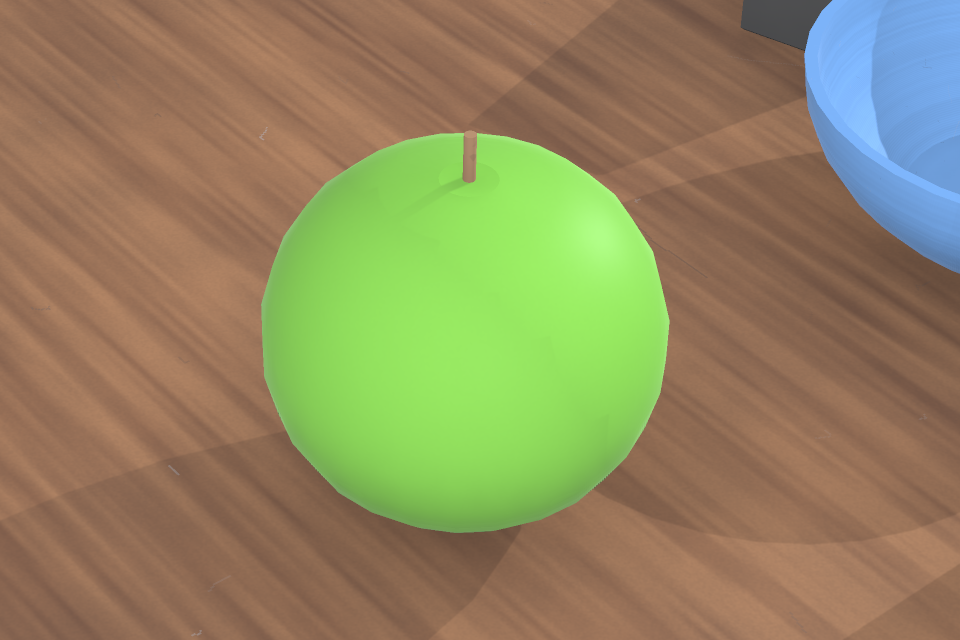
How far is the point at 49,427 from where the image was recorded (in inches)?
21.30

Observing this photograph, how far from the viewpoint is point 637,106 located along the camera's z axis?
2.108 feet

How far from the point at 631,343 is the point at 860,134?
0.486 ft

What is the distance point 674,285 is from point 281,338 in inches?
4.95

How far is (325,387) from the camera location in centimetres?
48.2

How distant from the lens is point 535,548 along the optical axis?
51.6 centimetres

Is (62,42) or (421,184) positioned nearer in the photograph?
(421,184)

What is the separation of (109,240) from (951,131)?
0.205 meters

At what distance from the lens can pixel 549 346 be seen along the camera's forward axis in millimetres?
474

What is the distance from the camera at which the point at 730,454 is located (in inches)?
21.27

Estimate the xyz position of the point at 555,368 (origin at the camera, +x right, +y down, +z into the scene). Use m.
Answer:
(0.014, 0.009, 0.475)

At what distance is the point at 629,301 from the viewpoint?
0.486 meters

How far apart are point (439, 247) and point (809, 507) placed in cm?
10.5

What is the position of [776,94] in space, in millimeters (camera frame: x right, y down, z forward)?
(75, -57, 648)

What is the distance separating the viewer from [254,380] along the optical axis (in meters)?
0.555

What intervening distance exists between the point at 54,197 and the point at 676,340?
15.2 centimetres

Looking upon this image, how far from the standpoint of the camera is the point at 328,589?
19.90 inches

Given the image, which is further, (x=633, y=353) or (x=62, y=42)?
(x=62, y=42)

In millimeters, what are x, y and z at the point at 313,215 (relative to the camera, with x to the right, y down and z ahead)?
(-32, -20, 495)

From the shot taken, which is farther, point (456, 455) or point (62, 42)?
point (62, 42)

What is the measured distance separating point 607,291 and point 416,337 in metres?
0.038
